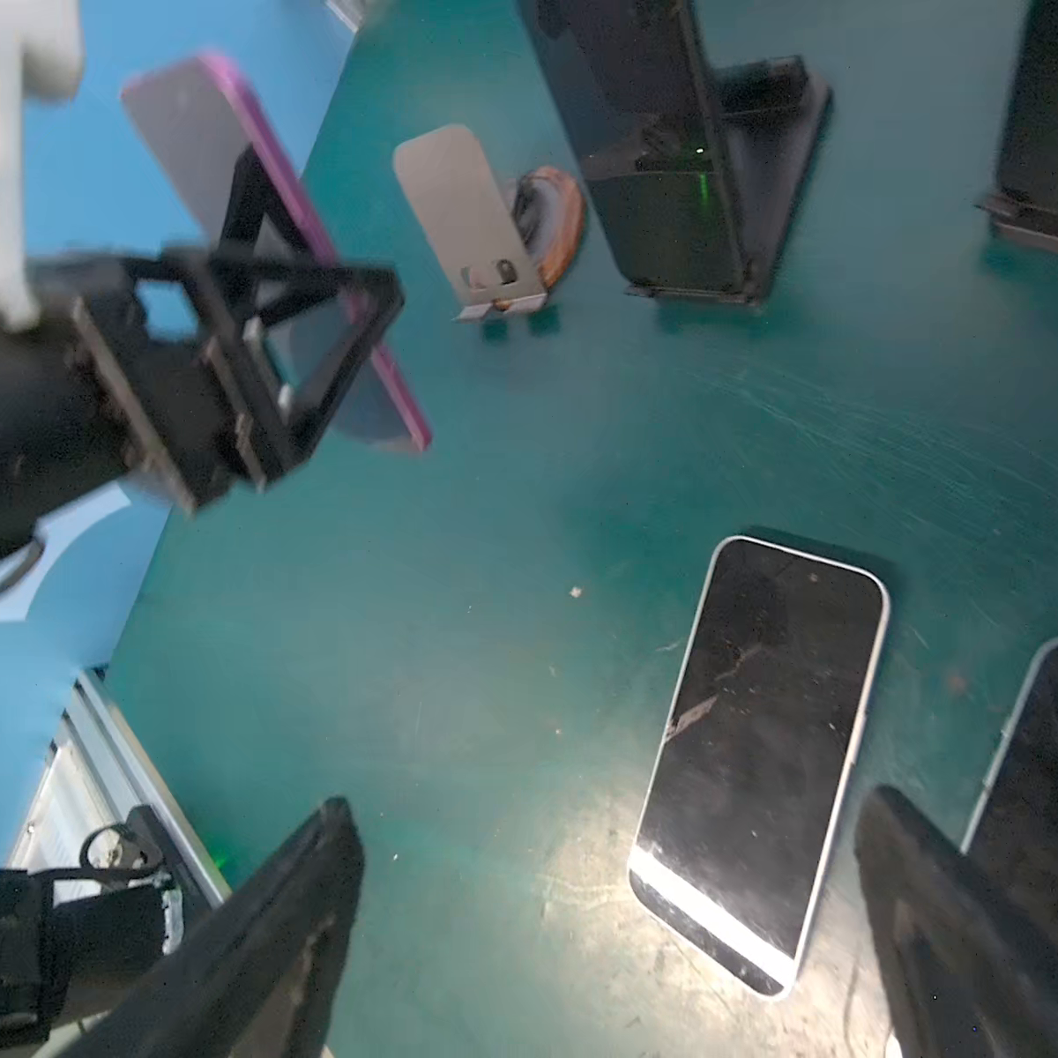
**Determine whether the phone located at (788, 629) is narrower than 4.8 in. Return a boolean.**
True

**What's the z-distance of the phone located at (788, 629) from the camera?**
23.9 cm.

